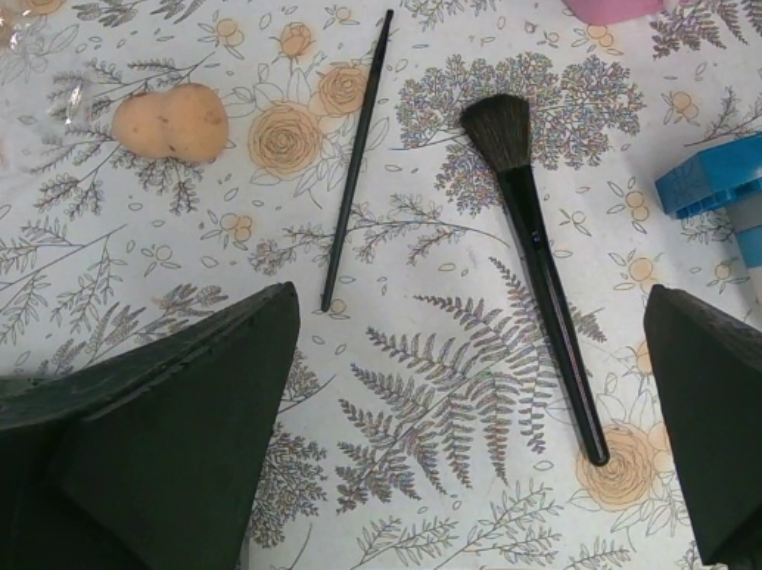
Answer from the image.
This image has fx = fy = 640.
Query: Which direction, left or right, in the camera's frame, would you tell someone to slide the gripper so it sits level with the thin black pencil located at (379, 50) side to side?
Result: left
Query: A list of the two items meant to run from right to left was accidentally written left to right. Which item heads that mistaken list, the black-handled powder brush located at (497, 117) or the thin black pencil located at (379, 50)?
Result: the thin black pencil
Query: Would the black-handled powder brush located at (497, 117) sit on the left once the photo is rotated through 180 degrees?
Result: yes
